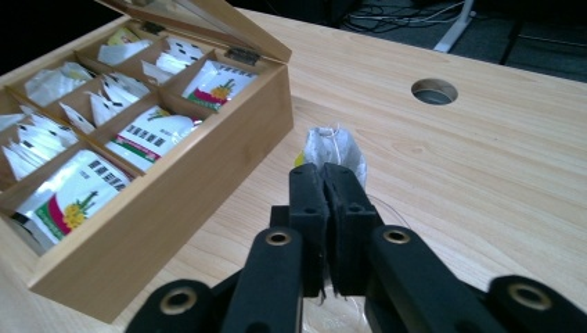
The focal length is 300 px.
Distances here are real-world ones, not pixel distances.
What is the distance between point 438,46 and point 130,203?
1.761 metres

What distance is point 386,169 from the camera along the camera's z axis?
273 millimetres

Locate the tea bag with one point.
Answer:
(332, 147)

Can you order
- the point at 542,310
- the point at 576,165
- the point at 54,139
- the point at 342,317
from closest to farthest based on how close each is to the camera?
the point at 542,310 → the point at 342,317 → the point at 54,139 → the point at 576,165

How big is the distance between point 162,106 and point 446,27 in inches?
76.59

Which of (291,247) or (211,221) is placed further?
(211,221)

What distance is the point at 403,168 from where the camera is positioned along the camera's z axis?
0.273m

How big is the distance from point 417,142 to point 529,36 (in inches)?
71.08

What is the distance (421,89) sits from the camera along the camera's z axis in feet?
1.133

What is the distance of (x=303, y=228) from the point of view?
2.97 inches

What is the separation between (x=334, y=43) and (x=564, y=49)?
1.711m

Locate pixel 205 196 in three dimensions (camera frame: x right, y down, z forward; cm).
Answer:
(-7.0, 2.4, 24.0)

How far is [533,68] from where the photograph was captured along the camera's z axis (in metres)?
1.408

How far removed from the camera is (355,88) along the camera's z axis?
0.355 meters

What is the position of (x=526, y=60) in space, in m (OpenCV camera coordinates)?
(1.139, -0.515, 1.455)

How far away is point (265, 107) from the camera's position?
260 millimetres

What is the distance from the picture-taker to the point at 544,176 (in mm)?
254

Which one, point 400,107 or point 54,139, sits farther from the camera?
point 400,107
